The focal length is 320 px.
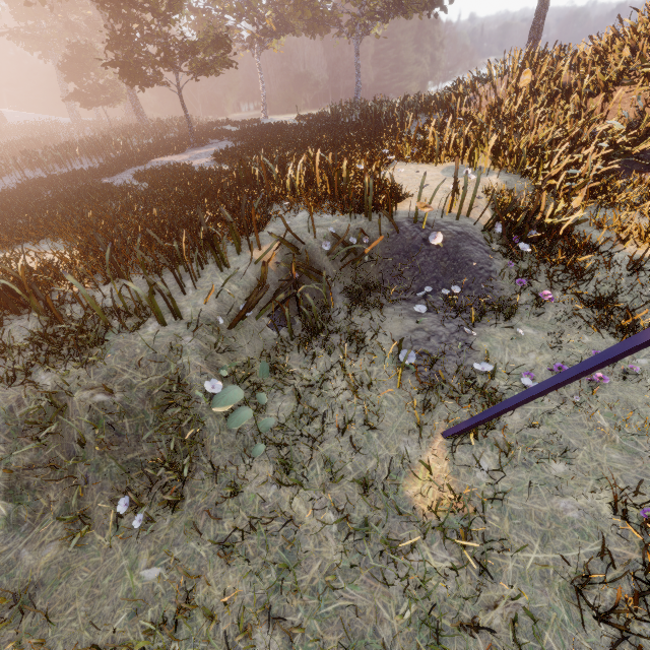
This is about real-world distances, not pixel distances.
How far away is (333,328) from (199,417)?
9.66ft

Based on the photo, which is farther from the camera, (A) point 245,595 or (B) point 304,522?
(B) point 304,522

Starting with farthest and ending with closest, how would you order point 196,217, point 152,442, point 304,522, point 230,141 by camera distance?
point 230,141, point 196,217, point 152,442, point 304,522

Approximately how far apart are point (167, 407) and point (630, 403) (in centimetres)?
626

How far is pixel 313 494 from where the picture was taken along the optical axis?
3914mm

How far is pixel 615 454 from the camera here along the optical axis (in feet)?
12.7

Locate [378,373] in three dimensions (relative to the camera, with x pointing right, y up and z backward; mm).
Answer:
(873, -790, -5320)

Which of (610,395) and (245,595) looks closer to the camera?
(245,595)

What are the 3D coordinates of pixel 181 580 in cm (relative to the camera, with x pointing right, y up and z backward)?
(-141, -251, -320)

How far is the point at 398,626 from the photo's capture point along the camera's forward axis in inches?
115

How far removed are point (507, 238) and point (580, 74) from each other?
1146 cm

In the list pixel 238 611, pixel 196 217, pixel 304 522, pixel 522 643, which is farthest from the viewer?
pixel 196 217

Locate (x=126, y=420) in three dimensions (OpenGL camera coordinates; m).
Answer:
(-2.68, -1.30, -4.39)

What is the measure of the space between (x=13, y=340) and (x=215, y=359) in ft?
10.2

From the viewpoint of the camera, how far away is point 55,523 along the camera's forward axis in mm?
4047

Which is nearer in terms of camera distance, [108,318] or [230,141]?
[108,318]

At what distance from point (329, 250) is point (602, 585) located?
6.40 metres

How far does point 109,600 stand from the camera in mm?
3332

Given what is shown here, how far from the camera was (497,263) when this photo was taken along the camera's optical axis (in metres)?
6.75

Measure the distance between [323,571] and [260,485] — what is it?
1.11 meters

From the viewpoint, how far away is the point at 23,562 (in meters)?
3.76

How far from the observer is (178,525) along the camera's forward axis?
3.84 m

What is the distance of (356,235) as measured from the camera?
7.68 meters
